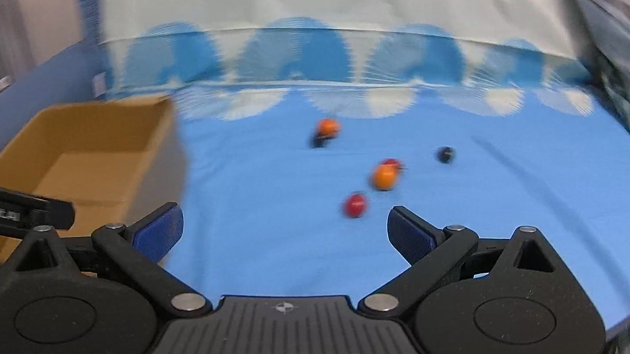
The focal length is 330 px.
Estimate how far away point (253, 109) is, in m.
0.694
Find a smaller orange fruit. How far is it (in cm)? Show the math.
Position in the image: (384, 176)
Opposite edges: (380, 190), (388, 164)
Size in the image = √((388 − 380)² + (190 − 164)²) = 27 px
Physical size ≈ 4.1 cm
Depth = focal length × physical size ÷ size in the image = 330 × 4.1 ÷ 27 = 50.1 cm
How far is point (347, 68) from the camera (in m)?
0.757
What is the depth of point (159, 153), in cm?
40.2
